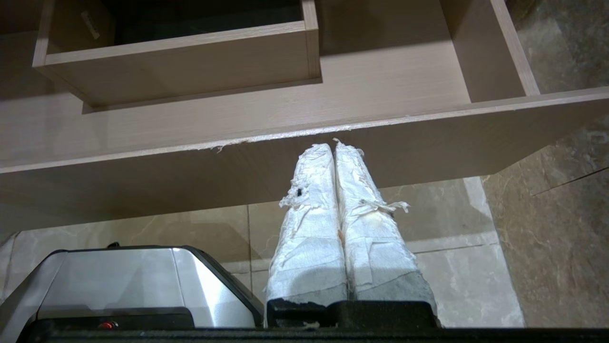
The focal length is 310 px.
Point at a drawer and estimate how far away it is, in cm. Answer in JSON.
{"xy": [136, 50], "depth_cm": 43.6}
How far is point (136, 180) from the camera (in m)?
0.348
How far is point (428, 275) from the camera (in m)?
0.659
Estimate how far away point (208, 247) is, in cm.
71.1
